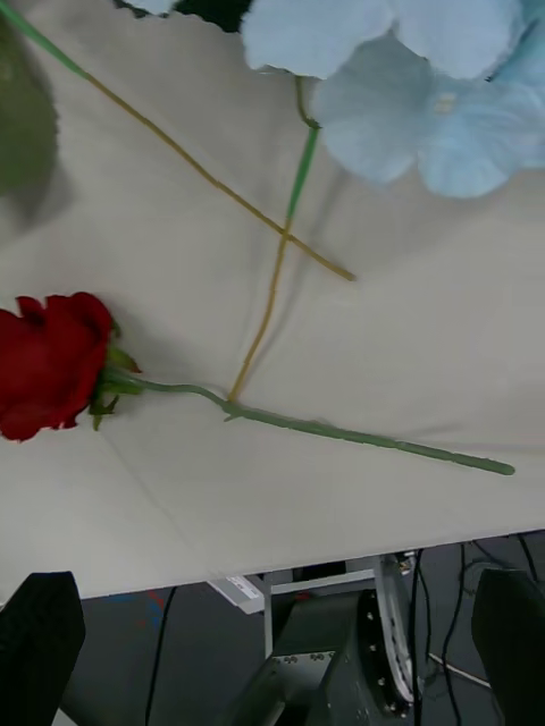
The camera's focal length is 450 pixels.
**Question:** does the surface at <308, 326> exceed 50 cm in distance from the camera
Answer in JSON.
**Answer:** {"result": false}

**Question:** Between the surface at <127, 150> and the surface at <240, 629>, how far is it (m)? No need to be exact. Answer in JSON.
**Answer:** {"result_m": 1.91}

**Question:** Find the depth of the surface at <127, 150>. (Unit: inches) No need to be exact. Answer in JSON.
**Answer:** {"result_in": 9}

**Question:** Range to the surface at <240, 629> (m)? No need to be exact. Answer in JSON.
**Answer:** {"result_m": 1.75}

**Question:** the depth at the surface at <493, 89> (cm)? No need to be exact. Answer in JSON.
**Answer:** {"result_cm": 11}

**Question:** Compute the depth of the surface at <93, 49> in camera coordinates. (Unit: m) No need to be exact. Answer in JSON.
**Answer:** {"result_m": 0.21}

